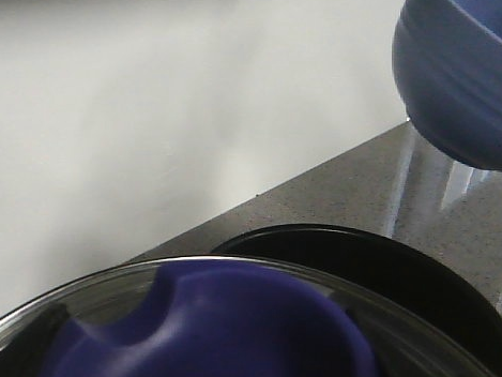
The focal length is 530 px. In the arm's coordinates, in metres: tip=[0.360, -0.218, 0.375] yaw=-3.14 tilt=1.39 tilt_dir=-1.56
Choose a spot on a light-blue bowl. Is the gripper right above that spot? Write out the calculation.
Light-blue bowl: at (468, 54)
Going straight down, the gripper lands at: (202, 343)
Error right in the image ≈ 0.129 m
Error up in the image ≈ 0.173 m
Image right, in the arm's axes = (cos(yaw), sin(yaw)) = (cos(-3.14), sin(-3.14)) = (-1.000, -0.002)
Image up, in the arm's axes = (-sin(yaw), cos(yaw)) = (0.002, -1.000)
Move = error right × image right + error up × image up = 0.129 × (-1.000, -0.002) + 0.173 × (0.002, -1.000) = (-0.129, -0.173) m
Goal = tip + move = (0.360, -0.218) + (-0.129, -0.173) = (0.231, -0.391) m
Distance to move = √((-0.129)² + (-0.173)²) = 0.216 m
Lined up (within 0.02 m)? 0.216 ≥ 0.02, so no
